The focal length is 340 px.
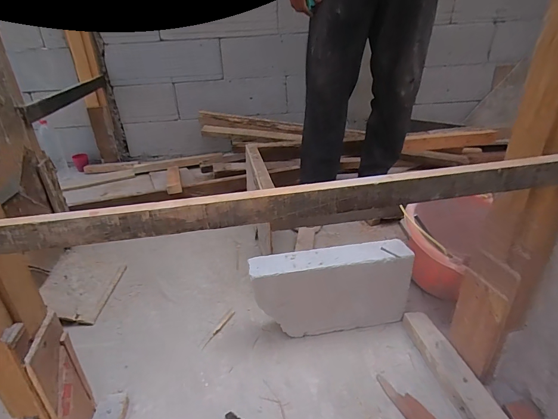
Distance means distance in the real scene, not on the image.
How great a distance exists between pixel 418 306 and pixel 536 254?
0.406 m

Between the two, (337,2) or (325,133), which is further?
(325,133)

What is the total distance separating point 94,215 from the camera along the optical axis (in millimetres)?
363

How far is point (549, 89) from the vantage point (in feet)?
1.662

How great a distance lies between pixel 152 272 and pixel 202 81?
124.4 cm

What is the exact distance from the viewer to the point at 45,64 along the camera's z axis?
5.470 ft

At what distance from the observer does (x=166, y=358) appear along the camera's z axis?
776mm

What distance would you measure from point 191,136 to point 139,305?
1.292 m

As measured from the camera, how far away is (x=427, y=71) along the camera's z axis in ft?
7.126

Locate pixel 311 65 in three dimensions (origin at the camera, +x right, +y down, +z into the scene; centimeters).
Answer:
(10.5, -48.5, 114.9)

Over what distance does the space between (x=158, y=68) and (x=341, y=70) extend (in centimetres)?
115.4

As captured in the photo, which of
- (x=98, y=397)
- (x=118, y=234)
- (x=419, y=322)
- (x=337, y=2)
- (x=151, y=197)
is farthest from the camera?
(x=151, y=197)

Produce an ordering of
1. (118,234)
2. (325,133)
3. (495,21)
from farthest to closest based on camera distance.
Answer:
1. (495,21)
2. (325,133)
3. (118,234)

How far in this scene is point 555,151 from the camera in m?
0.513

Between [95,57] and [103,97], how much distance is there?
20.3cm

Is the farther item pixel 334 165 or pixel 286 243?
pixel 334 165

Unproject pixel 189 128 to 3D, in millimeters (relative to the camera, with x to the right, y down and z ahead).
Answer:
(-536, -486, 1999)

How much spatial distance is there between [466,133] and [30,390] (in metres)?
1.739

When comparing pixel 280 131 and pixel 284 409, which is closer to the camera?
pixel 284 409

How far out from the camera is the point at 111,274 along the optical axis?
1.047m

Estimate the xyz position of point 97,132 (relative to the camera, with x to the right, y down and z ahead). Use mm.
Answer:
(-1021, -434, 1852)

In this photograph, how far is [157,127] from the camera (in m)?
1.982

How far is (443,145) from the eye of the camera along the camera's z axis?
61.61 inches
